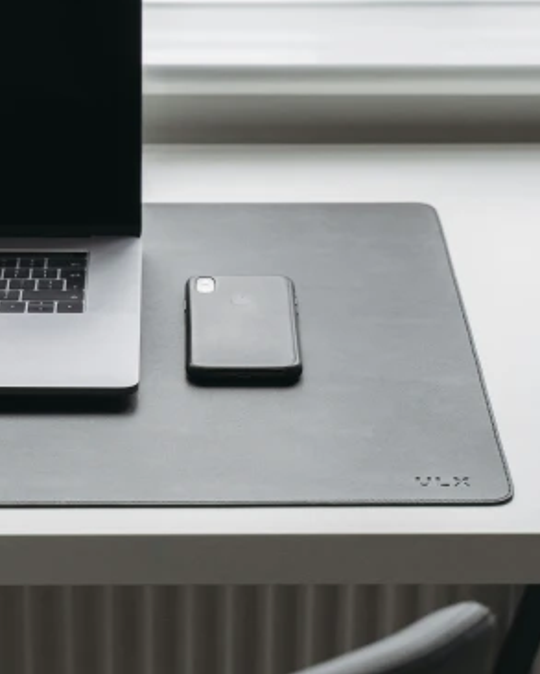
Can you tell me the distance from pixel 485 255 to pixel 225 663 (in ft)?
1.77

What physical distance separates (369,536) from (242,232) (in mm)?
420

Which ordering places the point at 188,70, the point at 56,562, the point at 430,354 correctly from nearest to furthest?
the point at 56,562, the point at 430,354, the point at 188,70

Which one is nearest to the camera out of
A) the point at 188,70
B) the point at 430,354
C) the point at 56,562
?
the point at 56,562

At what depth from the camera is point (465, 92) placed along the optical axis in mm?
1567

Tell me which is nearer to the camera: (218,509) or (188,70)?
(218,509)

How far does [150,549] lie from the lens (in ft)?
3.13

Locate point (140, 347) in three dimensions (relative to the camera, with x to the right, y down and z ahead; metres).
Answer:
(-0.09, 0.01, 1.14)

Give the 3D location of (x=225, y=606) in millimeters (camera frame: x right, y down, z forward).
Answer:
(-44, 266, 1555)

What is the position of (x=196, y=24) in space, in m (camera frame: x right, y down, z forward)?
(-0.08, -0.32, 1.59)

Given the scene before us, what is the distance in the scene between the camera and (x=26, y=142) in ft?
3.99

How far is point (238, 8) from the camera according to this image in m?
1.60

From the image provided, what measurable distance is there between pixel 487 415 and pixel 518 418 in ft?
0.07

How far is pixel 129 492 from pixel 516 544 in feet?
0.79

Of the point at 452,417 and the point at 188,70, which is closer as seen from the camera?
the point at 452,417

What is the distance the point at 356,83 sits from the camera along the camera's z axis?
1.56 metres

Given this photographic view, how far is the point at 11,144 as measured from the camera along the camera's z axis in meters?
1.22

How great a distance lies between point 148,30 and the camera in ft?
5.19

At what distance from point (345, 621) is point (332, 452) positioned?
1.87ft

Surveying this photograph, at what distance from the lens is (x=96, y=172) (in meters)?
1.22

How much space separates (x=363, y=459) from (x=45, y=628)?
649 millimetres

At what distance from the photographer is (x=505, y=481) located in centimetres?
101

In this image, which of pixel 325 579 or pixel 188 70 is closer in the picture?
pixel 325 579
